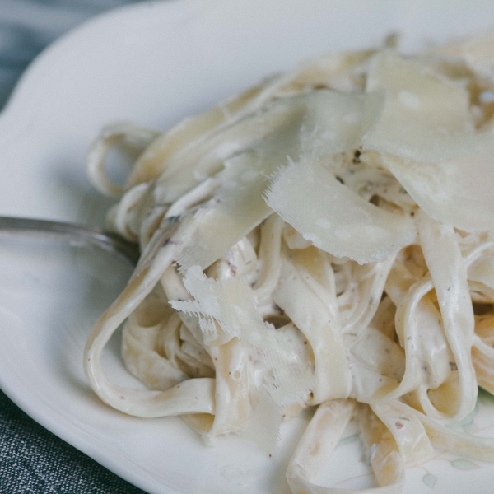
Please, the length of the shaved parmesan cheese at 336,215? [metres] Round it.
0.03m
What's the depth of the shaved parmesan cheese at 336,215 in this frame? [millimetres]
229mm
